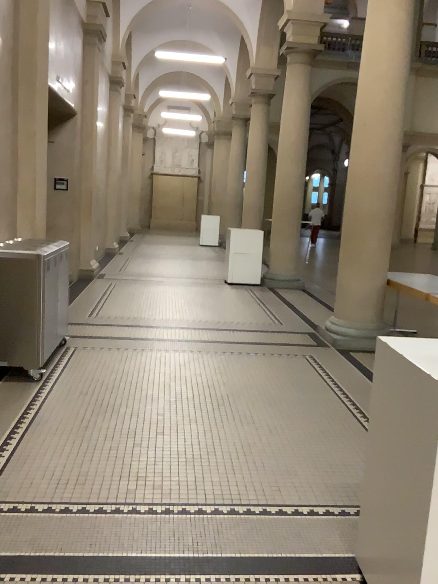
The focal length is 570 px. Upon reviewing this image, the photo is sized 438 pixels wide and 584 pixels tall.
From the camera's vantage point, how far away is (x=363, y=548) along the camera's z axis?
231 centimetres

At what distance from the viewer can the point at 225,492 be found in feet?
9.67

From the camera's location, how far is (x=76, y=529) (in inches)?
100.0

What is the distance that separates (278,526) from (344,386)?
2242 mm

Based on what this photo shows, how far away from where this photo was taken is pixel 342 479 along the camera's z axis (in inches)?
125

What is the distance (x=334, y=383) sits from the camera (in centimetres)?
481

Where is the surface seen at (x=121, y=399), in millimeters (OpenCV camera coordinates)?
(-707, 780, 4160)

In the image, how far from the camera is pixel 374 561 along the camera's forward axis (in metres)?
2.18

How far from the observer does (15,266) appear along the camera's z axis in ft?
14.0

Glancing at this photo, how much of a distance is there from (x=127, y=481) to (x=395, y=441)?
153cm

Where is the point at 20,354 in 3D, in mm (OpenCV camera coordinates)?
(-1532, 481, 4417)

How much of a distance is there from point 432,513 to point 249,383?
9.68 feet

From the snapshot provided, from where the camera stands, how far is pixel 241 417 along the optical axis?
13.0 feet

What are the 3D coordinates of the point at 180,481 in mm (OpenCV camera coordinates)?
(-205, 1001, 3026)

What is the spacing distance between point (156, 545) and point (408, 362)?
1347mm

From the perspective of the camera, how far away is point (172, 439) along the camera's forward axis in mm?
3543
